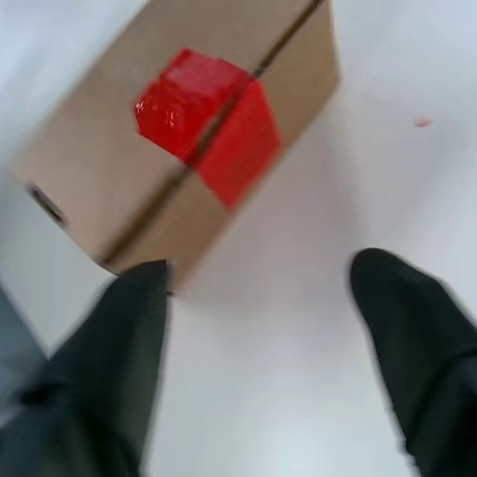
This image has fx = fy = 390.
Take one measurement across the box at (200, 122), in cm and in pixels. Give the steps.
Real size ~ 9.6 cm
Opposite edges: (109, 49), (264, 173)
Apparent size = sqrt((264 - 109)**2 + (173 - 49)**2) = 198 px
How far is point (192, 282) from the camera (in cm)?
20.1
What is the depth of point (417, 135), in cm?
18.5
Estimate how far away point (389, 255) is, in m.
0.09
